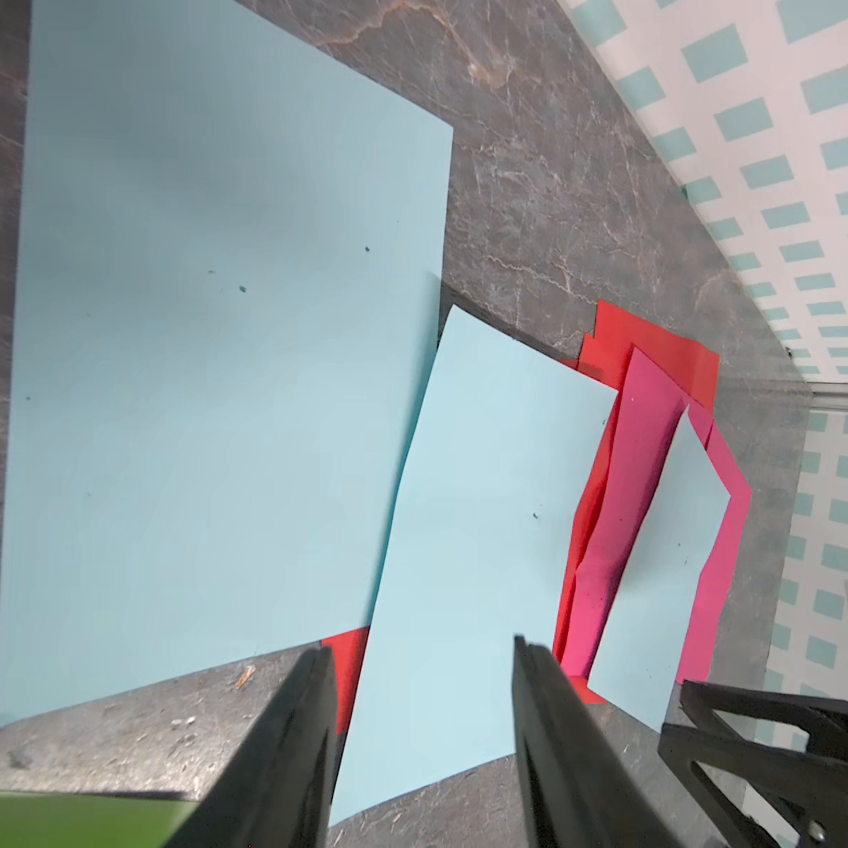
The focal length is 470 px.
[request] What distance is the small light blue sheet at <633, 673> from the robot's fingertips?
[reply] 34.7 centimeters
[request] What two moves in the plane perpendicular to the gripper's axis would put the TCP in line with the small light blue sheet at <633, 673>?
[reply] 16.8 centimeters to the right, 24.6 centimeters down
